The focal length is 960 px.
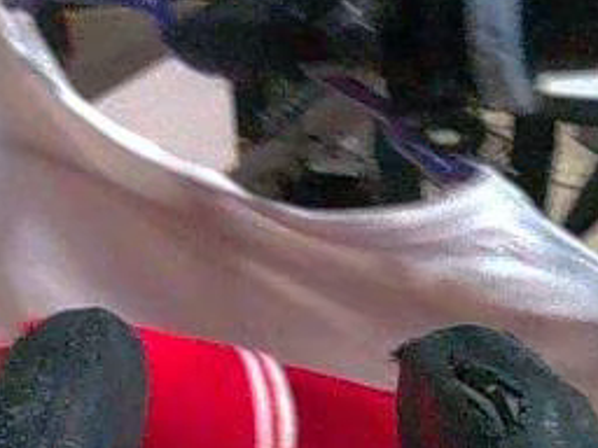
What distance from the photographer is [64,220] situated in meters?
0.373

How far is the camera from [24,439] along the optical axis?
7.0cm

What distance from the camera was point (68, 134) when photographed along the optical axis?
1.132 feet

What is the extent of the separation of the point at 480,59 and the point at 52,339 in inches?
8.16

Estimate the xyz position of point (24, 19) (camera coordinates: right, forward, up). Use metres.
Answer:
(-0.098, 0.335, 0.073)

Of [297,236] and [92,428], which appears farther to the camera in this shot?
[297,236]

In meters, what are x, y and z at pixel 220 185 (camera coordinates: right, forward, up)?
(-0.028, 0.330, 0.013)

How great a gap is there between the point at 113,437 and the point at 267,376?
164mm

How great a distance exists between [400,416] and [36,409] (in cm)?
4.2

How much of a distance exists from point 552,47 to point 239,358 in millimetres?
122

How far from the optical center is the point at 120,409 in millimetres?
83

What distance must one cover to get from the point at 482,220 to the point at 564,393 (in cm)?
24.0

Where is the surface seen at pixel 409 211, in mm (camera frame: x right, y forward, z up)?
(35, 317, 3)

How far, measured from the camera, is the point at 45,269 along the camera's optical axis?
38.9 centimetres

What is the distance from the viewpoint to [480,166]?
0.323m

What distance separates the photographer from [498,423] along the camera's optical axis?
7.6 centimetres

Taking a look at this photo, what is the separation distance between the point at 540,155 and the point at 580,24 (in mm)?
412

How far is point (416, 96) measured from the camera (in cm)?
29.3

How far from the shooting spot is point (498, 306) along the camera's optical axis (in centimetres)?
32.9
